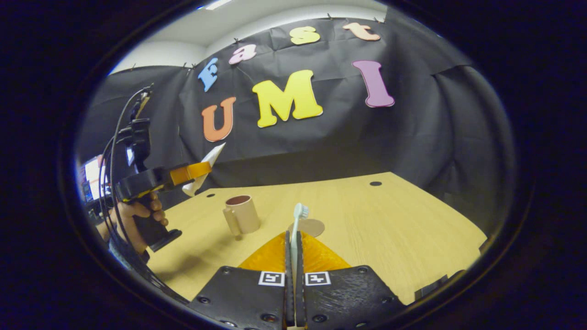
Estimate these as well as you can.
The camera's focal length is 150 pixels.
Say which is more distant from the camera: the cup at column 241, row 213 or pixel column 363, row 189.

pixel column 363, row 189

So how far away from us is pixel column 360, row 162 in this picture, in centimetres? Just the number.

69.2

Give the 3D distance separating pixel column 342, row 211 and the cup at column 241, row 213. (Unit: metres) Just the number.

0.288

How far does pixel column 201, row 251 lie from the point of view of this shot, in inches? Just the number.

10.2

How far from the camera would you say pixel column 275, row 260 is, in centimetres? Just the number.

8.8

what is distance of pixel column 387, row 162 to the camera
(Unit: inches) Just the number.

25.7

